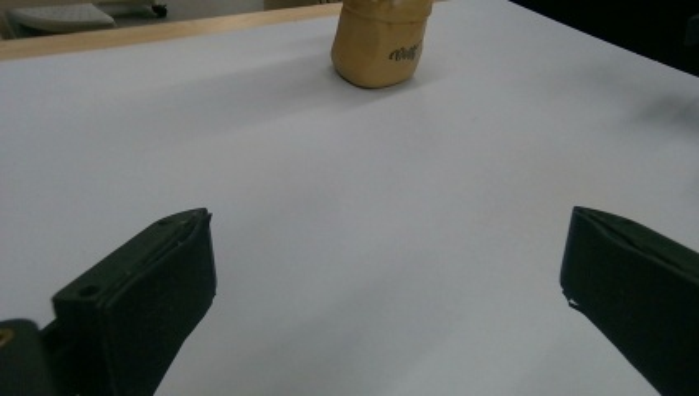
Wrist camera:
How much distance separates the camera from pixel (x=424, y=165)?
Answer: 26.0 cm.
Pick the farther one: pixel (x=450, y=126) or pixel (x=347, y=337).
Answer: Pixel (x=450, y=126).
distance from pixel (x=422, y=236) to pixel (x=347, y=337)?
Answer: 7.8 cm.
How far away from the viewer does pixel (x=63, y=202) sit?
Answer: 19.9 cm.
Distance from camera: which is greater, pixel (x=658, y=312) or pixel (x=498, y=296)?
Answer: Pixel (x=498, y=296).
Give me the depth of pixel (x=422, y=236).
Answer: 21.3 cm.
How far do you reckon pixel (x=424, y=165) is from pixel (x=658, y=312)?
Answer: 20.0 cm.
